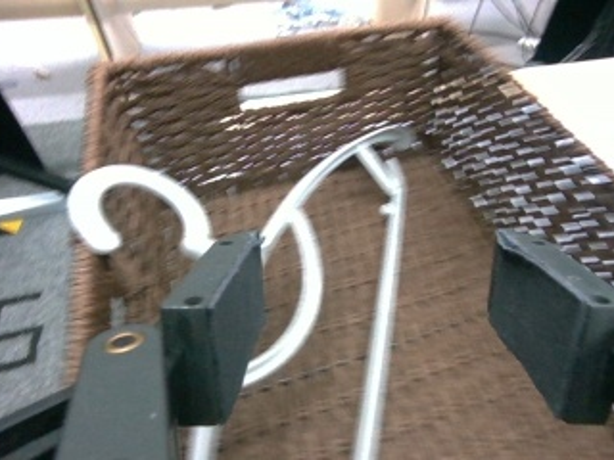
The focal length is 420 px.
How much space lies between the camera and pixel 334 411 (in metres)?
0.243

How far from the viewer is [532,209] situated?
265mm

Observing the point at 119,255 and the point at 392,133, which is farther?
the point at 392,133

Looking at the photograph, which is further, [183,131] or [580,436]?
[183,131]

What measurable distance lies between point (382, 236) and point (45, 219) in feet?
4.211

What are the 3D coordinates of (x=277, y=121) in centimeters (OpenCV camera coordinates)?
(-2.3, -8.7, 33.8)

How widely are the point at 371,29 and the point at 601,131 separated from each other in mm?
299

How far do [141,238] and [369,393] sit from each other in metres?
0.166

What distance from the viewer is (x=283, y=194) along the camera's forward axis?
1.177 ft

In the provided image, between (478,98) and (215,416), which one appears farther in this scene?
(478,98)

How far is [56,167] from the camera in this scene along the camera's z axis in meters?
1.434

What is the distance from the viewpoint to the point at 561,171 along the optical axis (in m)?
0.233

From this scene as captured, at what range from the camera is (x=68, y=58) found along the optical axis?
187.7cm

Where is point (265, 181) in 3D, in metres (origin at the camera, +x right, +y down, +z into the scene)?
(-0.035, -0.043, 0.369)

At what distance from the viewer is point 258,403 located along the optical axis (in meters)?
0.248

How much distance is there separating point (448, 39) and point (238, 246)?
0.295 meters

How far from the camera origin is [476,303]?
28.4 centimetres

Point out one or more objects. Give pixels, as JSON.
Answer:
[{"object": "white hanger", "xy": [392, 234]}]
